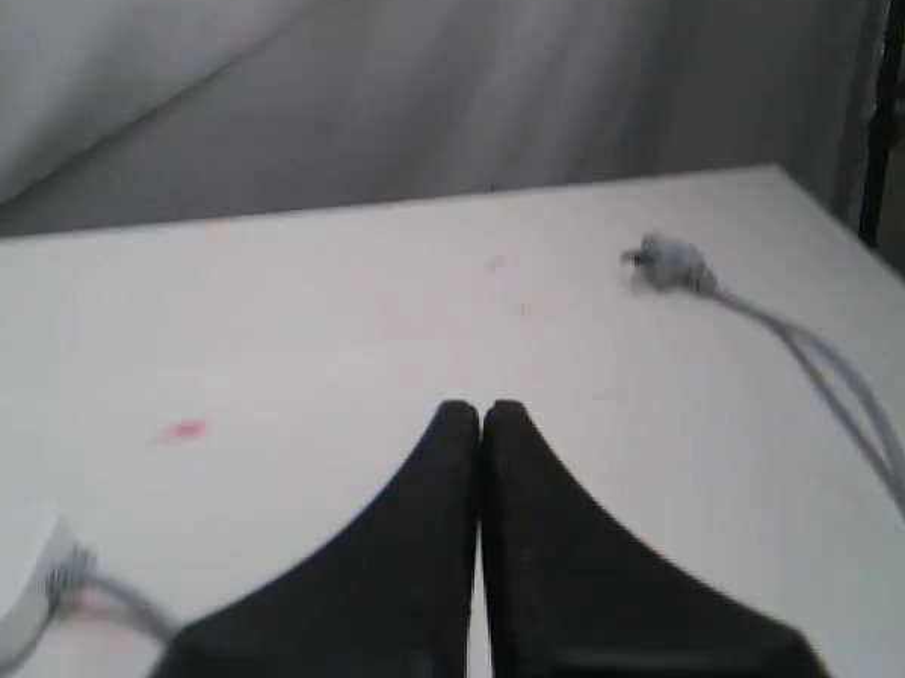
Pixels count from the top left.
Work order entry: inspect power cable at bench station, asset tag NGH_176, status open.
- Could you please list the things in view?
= In view are a dark gripper, a white table, a grey plug with a cable, part of a white object with a grey cable, small reddish marks and a grey backdrop.
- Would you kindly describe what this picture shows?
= The picture shows a dark gripper over a white table with a grey plug and its cable at the right, part of a white object with a grey cable at the lower left, reddish marks on the surface, and a grey fabric-like backdrop behind.
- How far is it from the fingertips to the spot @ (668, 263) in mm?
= 427
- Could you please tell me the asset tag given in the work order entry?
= The asset tag given in the work order entry is NGH_176.
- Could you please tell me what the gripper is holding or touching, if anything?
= The gripper does not appear to be holding anything, as its dark fingers are close together with no object visible between them.
